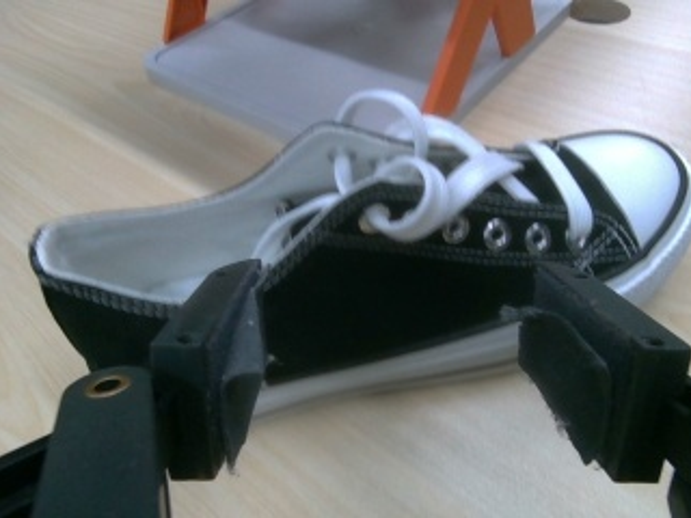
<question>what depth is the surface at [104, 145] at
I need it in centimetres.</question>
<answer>30.8 centimetres</answer>
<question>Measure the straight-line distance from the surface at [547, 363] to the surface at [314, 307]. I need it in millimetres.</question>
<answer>78 millimetres</answer>
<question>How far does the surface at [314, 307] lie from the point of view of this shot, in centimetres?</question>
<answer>15.1 centimetres</answer>
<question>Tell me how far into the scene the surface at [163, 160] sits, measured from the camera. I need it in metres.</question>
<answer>0.291 metres</answer>
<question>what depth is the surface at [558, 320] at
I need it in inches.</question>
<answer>3.3 inches</answer>
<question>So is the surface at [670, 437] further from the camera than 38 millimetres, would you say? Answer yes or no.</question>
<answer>Yes</answer>
